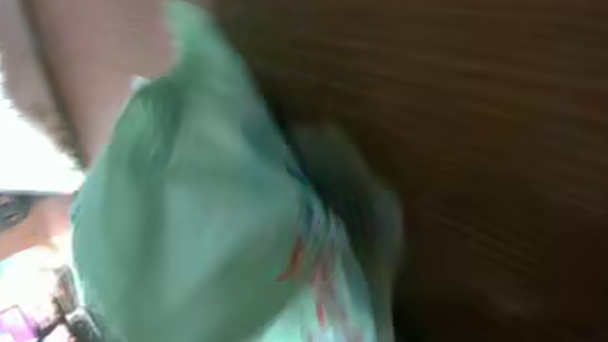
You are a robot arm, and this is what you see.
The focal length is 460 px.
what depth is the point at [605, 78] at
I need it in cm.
4.9 centimetres.
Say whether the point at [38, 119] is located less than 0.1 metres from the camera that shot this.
No.
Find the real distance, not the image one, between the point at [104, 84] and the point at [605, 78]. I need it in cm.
19.2 centimetres.
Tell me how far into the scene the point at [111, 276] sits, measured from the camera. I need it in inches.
3.0 inches.
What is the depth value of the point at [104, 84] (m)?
0.197 metres.
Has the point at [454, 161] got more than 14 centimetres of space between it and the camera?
No.
